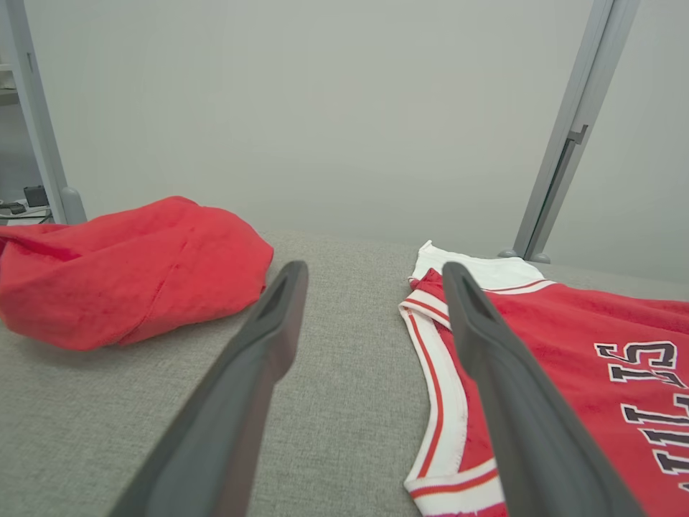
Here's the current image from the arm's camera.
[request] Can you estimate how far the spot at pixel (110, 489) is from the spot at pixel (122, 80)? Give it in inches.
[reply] 29.3in
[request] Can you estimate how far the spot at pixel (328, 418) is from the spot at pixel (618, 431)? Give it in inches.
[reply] 7.1in
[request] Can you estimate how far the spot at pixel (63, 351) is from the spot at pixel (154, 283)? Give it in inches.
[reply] 3.3in
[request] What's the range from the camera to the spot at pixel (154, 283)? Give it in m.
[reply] 0.245m
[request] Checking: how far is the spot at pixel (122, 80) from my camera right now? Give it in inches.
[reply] 27.1in
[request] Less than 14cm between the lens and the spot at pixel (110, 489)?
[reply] no
